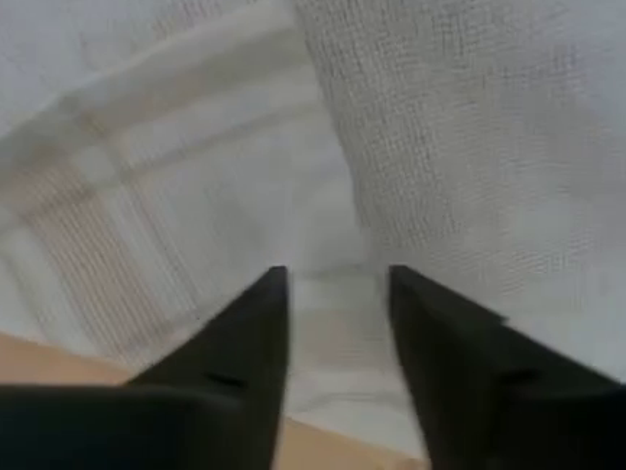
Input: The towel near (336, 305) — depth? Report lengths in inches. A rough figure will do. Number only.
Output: 5
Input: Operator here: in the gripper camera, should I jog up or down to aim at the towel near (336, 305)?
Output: down
